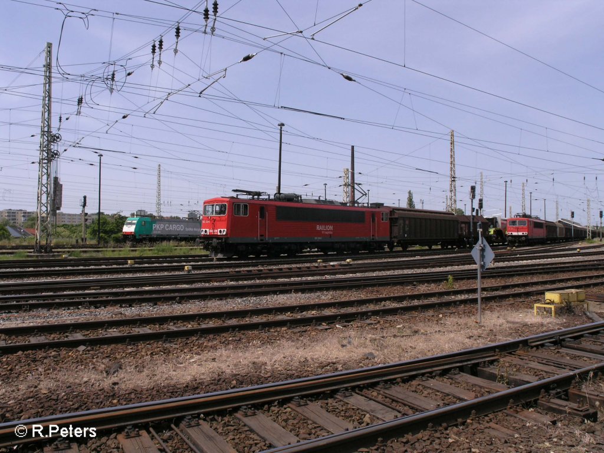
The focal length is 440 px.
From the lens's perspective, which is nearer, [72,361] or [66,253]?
[72,361]

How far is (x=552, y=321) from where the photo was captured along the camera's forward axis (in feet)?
31.1

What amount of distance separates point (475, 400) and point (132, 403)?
368cm

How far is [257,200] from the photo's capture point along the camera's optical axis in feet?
74.9

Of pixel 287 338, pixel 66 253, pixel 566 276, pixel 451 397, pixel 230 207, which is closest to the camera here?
pixel 451 397

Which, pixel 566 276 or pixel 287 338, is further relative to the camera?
pixel 566 276

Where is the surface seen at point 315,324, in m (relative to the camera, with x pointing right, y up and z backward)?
(0.27, -1.99, -8.90)

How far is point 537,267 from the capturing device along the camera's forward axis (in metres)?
19.8

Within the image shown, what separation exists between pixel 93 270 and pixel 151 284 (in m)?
4.65

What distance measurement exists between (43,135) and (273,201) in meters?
12.6

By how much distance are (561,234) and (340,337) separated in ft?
191

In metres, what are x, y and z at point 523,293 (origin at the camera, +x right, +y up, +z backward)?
(6.52, -1.97, -12.81)

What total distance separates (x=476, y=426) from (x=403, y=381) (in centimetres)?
128

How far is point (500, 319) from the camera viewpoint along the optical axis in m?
9.75

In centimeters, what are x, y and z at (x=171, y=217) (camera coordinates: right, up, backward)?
(-1448, 95, -4850)

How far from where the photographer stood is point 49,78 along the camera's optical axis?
75.0 ft

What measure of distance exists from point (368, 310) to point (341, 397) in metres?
4.96

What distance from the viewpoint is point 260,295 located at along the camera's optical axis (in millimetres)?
11914

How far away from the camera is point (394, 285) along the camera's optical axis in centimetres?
1406

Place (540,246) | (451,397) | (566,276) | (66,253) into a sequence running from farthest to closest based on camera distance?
(540,246)
(66,253)
(566,276)
(451,397)

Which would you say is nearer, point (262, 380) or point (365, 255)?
point (262, 380)

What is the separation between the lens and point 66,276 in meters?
15.6

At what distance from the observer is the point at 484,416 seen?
4.45m
